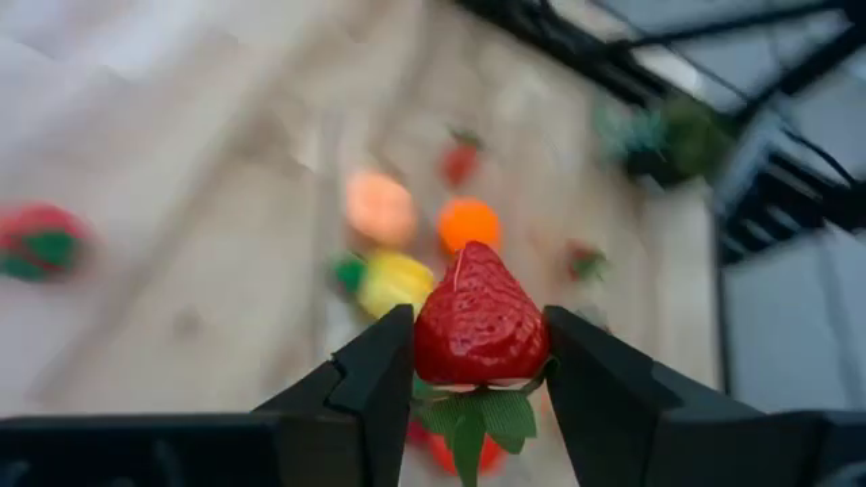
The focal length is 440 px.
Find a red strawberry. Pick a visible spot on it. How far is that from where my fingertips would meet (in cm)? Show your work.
Where the fingertips would meet: pixel (477, 324), depth ≈ 11.0 cm
Red strawberry: pixel (482, 340), depth ≈ 9.0 cm
Ahead = object depth - fingertip depth = 9.0 - 11.0 = -2.0 cm
Right of the fingertips ≈ -0.1 cm
Down from the fingertips ≈ 0.0 cm
Distance = √(ahead² + right² + down²) = √((-2.0)² + (-0.1)² + 0.0²) = 2.0 cm
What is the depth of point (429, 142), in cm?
42.1
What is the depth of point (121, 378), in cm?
25.4
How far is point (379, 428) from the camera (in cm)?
6.7
